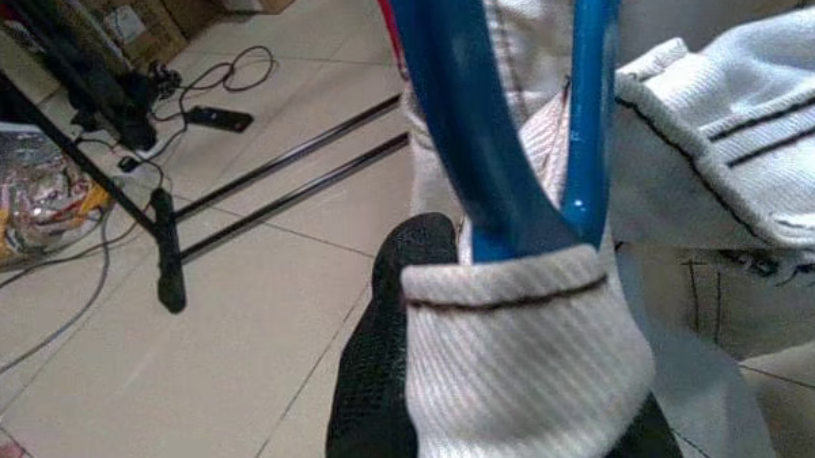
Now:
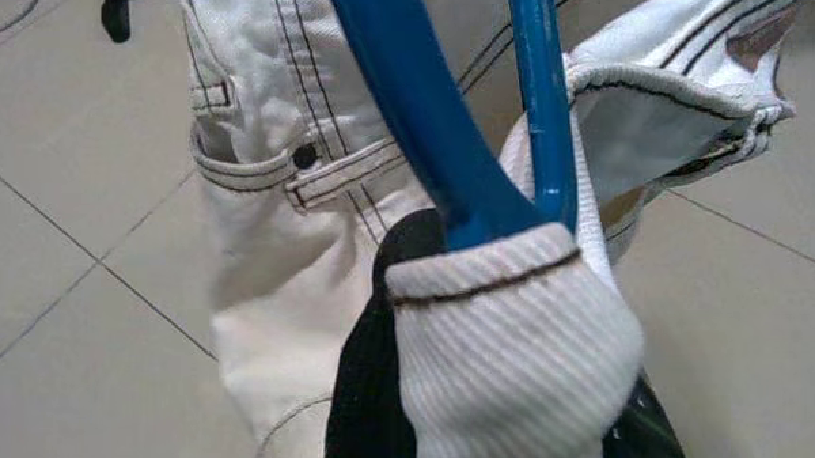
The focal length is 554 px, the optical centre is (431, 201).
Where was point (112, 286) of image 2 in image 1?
out of view
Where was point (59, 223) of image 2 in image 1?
out of view
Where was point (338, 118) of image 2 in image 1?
out of view
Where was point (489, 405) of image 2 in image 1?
moved
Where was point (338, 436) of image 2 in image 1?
on the gripper
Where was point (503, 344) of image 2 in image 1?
moved
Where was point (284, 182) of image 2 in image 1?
out of view
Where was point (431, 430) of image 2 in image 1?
moved
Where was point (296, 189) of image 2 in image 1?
out of view
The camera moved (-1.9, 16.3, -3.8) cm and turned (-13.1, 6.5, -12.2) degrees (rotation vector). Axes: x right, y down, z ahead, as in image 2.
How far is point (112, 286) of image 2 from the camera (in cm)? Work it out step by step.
In image 1: out of view, so can't triangulate
Estimated depth ~ 79.1 cm
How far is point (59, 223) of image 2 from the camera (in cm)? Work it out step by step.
In image 1: out of view, so can't triangulate
Estimated depth ~ 84.5 cm
